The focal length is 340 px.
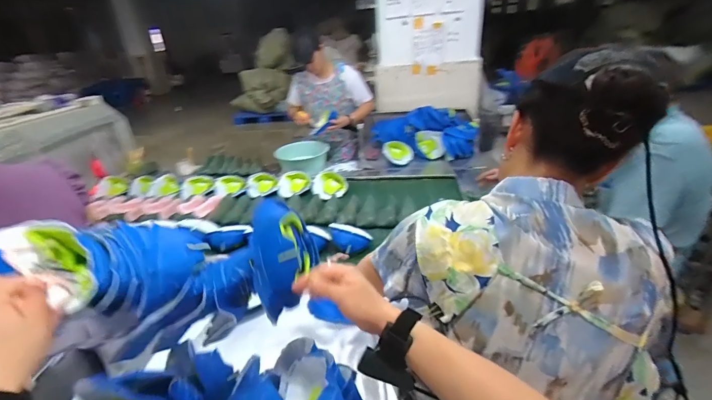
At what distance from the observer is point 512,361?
498 mm

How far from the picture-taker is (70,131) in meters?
1.807

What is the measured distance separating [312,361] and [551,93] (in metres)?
0.624

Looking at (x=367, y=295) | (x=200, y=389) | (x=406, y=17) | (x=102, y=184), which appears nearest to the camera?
(x=367, y=295)

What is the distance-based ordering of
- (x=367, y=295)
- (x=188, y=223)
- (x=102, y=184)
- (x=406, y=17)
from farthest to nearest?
(x=406, y=17) → (x=102, y=184) → (x=188, y=223) → (x=367, y=295)

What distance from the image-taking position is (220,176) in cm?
197.4

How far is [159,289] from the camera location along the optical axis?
486 mm

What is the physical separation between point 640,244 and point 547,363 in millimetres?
211

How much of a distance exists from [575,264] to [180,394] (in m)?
0.737

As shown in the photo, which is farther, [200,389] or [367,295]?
[200,389]

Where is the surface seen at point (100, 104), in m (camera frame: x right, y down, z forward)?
(-1.558, -0.581, 2.035)

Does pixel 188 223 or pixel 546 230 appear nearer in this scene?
pixel 546 230

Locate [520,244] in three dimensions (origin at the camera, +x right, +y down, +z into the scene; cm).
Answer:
(23.0, 6.3, 48.7)

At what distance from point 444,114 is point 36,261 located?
225.5 cm

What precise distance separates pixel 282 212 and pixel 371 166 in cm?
163.7

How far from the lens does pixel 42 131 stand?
168.9 cm

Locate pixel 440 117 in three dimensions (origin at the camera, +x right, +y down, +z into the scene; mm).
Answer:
(563, -552, 2300)

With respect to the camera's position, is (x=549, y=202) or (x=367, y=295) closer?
(x=367, y=295)

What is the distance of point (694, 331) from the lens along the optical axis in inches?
60.86

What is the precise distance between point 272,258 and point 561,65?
0.538 meters

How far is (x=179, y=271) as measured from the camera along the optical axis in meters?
0.507

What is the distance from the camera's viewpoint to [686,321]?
1530 mm

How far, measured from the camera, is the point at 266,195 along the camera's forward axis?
5.907 feet
